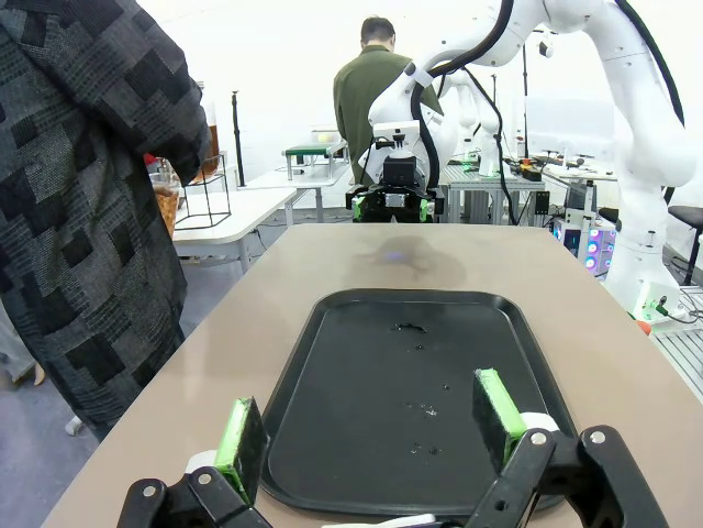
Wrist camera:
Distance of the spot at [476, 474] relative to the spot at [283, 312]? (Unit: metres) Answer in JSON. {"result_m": 0.327}
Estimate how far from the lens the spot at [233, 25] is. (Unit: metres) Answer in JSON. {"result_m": 3.269}
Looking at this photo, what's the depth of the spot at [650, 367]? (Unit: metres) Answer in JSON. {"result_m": 0.367}
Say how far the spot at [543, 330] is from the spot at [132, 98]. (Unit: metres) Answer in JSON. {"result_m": 0.560}
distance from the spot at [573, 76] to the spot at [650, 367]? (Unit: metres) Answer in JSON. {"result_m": 3.689}
